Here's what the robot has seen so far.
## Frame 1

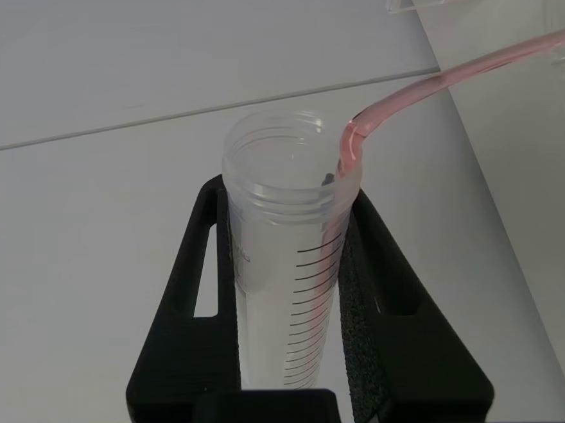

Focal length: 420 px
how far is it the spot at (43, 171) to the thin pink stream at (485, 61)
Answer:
About 15.7 inches.
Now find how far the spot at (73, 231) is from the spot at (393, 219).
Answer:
roughly 11.3 inches
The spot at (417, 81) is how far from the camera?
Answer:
The camera is 16.0 inches from the spot at (417, 81).
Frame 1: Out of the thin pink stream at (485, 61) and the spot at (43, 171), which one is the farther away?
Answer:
Probably the spot at (43, 171).
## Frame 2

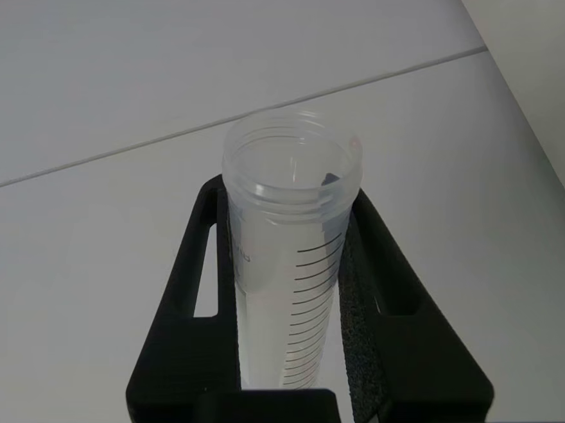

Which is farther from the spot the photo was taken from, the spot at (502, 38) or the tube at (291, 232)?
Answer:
Probably the spot at (502, 38).
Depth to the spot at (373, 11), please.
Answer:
16.6 inches from the camera.
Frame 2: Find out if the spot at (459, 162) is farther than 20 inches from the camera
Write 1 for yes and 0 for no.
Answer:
0
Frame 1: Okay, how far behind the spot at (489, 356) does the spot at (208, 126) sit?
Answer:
Around 3.0 inches deeper.
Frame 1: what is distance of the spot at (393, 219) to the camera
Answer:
The depth is 14.2 inches.
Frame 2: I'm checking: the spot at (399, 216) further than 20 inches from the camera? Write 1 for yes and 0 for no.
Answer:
0
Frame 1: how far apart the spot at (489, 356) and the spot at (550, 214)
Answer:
It comes to 4.4 inches.
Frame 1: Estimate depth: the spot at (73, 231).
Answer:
I'd estimate 14.5 inches.
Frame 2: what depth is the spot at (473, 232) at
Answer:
Depth: 13.3 inches.
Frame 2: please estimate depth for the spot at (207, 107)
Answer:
Roughly 16.4 inches.
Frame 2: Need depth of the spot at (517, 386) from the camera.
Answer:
The spot at (517, 386) sits about 11.7 inches away.
